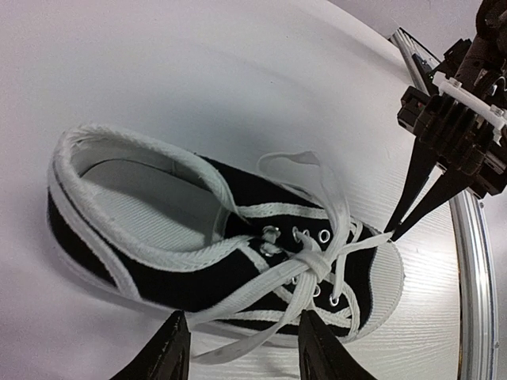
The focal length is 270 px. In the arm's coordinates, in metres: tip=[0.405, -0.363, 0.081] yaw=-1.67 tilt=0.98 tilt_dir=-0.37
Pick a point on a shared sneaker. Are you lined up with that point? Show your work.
Shared sneaker: at (164, 226)
Going straight down, the gripper lands at: (226, 323)
Error right in the image ≈ -0.031 m
Error up in the image ≈ 0.047 m
Image right, in the arm's axes = (cos(yaw), sin(yaw)) = (cos(-1.67), sin(-1.67)) = (-0.099, -0.995)
Image up, in the arm's axes = (-sin(yaw), cos(yaw)) = (0.995, -0.099)
Move = error right × image right + error up × image up = -0.031 × (-0.099, -0.995) + 0.047 × (0.995, -0.099) = (0.050, 0.026) m
New position = tip + move = (0.405, -0.363) + (0.050, 0.026) = (0.455, -0.337) m
Distance to move = √(0.050² + 0.026²) = 0.056 m
Lined up (within 0.02 m)? 0.056 ≥ 0.02, so no
